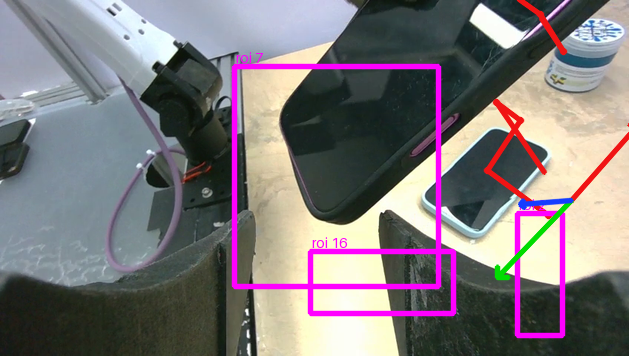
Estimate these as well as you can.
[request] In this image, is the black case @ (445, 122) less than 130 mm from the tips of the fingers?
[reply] yes
